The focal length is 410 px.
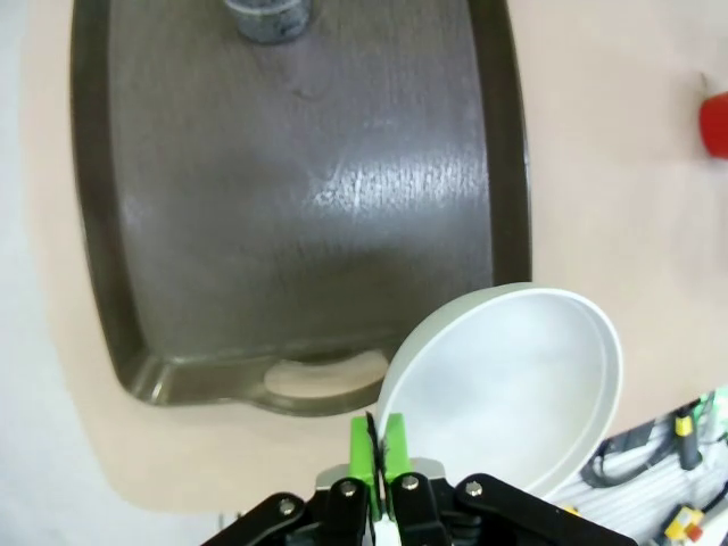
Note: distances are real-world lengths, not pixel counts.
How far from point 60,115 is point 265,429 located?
0.863 feet

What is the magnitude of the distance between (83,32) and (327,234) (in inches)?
8.25

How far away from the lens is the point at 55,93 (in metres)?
0.19

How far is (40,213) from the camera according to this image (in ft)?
0.69

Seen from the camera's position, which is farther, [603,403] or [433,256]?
[433,256]

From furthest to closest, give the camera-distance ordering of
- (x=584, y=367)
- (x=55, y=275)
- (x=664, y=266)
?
(x=664, y=266), (x=55, y=275), (x=584, y=367)

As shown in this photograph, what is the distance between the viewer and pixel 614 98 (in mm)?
284

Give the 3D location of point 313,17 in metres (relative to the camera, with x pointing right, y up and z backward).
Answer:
(-0.026, 0.163, -0.218)

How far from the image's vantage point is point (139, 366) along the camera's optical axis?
0.816 ft

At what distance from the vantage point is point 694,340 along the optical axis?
0.38 metres

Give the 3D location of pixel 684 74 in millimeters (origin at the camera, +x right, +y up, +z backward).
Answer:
(350, 221, -296)

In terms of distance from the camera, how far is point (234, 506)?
0.30 metres

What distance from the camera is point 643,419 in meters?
0.38

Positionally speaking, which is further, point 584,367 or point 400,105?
point 400,105

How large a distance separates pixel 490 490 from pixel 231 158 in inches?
8.58

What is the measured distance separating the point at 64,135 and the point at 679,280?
1.859 ft

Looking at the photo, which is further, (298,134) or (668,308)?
(668,308)

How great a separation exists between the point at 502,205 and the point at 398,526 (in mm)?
241

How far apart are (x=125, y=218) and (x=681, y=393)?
0.61 metres

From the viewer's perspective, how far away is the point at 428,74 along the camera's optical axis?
245mm

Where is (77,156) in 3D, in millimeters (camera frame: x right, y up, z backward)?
(-166, 75, -201)

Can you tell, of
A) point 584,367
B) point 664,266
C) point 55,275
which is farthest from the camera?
point 664,266

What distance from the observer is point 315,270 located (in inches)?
10.43
